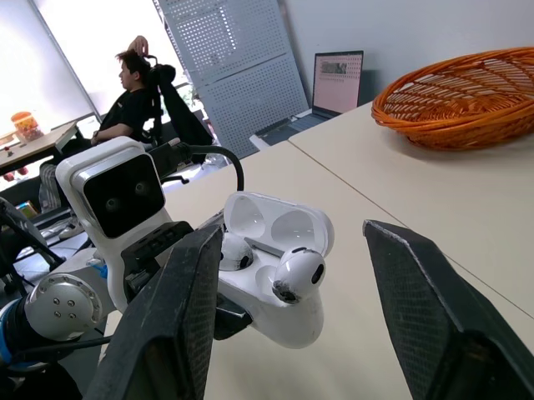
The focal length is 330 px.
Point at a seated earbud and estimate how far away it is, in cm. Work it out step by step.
Pixel: (299, 275)
Edge pixels: (286, 303), (310, 250)
Size in the image = sqrt((310 - 286)^2 + (303 - 250)^2) = 58 px
Real size ≈ 2.3 cm
Distance = focal length * real size / size in the image = 330 * 2.3 / 58 = 13.1 cm
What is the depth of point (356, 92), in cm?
97.3
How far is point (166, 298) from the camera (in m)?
0.064
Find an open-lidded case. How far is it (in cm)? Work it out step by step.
Pixel: (275, 225)
Edge pixels: (264, 334), (282, 201)
Size in the image = sqrt((282 - 264)^2 + (334 - 201)^2) = 134 px
Real size ≈ 6.1 cm
Distance = focal length * real size / size in the image = 330 * 6.1 / 134 = 15.0 cm
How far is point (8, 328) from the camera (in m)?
0.274
